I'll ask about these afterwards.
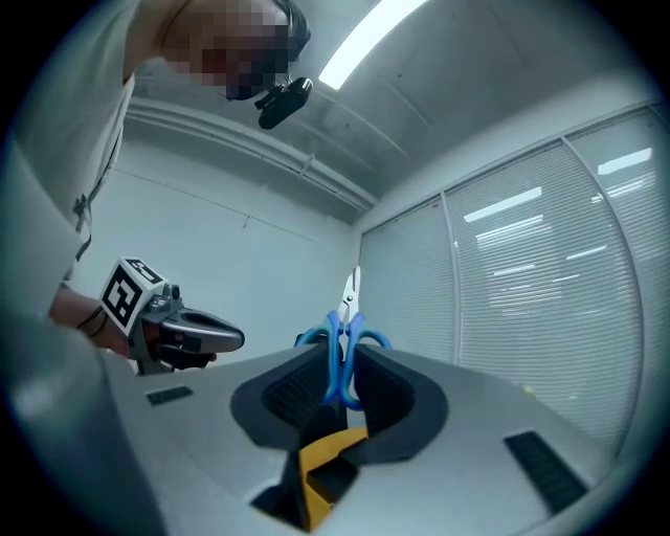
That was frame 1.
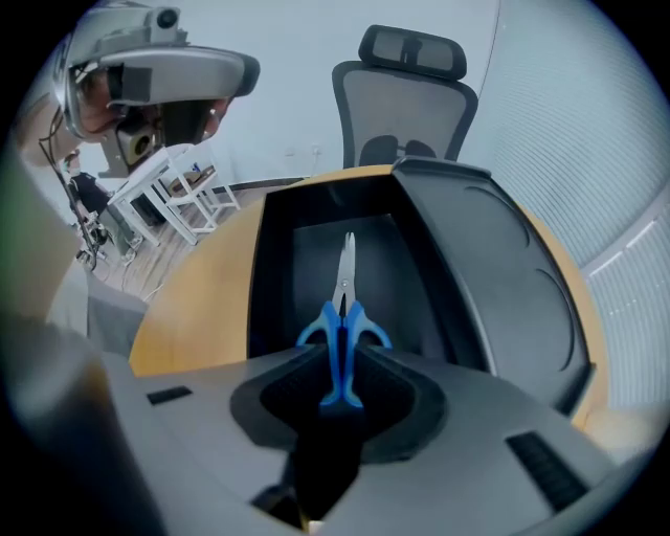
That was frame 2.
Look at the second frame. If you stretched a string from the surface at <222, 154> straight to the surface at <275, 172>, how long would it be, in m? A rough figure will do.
0.5m
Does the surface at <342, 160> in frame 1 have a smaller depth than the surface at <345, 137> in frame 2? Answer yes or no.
no
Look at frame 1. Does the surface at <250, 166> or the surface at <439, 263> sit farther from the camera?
the surface at <250, 166>
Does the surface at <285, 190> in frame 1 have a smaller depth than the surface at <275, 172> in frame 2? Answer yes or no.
no
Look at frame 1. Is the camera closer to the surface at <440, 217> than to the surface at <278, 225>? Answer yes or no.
yes
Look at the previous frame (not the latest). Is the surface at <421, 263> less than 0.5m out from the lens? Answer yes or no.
no
